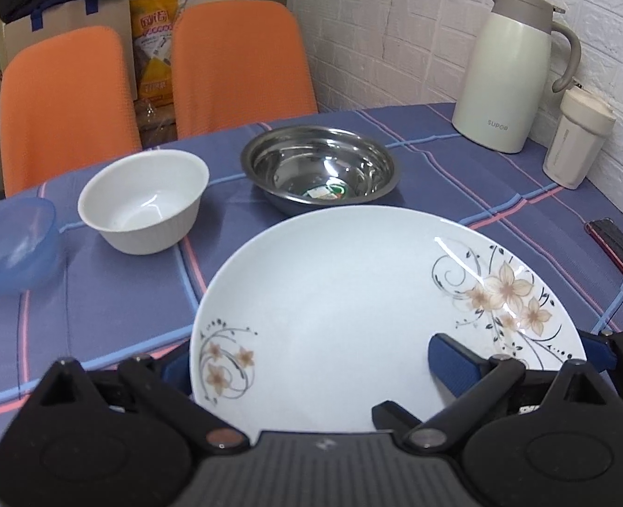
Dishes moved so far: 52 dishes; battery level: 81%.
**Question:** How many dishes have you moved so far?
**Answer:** I have moved 52 dishes so far.

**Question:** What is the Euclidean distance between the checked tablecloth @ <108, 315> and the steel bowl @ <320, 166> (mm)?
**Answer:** 236 millimeters

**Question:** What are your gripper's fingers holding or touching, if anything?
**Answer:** A white plate with floral decoration

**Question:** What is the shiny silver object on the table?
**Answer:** It is a metal bowl.

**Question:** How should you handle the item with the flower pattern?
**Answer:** Grip it firmly but gently by the edge and keep it steady, as it could break if dropped or knocked.

